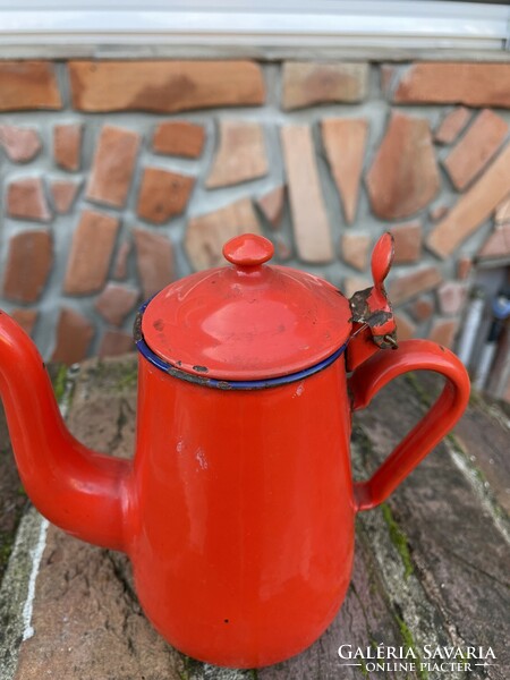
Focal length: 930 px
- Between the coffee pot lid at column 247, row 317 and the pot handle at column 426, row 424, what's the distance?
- About 11.9 cm apart.
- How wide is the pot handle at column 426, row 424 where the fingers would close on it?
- Something like 5.3 cm.
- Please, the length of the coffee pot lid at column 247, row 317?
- I'd put the coffee pot lid at column 247, row 317 at 9.1 cm.
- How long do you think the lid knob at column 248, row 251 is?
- Around 2.2 cm long.
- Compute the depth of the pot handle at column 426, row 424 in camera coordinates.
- Roughly 46.2 cm.
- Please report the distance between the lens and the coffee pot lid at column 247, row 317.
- About 40.1 cm from the camera.
